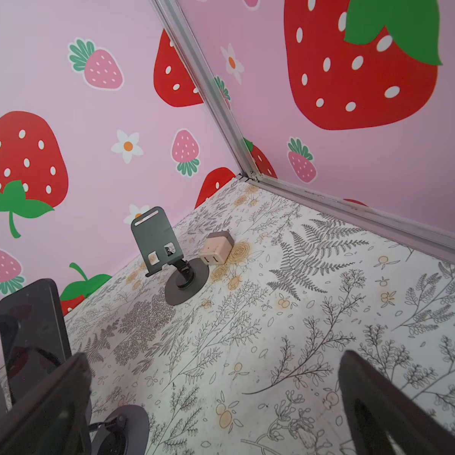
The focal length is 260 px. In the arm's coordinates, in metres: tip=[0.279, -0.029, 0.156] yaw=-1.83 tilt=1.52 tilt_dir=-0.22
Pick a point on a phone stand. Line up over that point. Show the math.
Phone stand: at (159, 247)
Going straight down, the gripper lands: below the image
Error right in the image ≈ -0.131 m
Error up in the image ≈ 0.247 m
Image right, in the arm's axes = (cos(yaw), sin(yaw)) = (cos(-1.83), sin(-1.83)) = (-0.256, -0.967)
Image up, in the arm's axes = (-sin(yaw), cos(yaw)) = (0.967, -0.256)
Move = error right · image right + error up · image up = -0.131 · (-0.256, -0.967) + 0.247 · (0.967, -0.256) = (0.272, 0.063) m
Target = tip + move = (0.279, -0.029) + (0.272, 0.063) = (0.551, 0.034) m
Length of the move = √(0.272² + 0.063²) = 0.279 m
Lined up to begin with (within 0.02 m)? 0.279 ≥ 0.02, so no
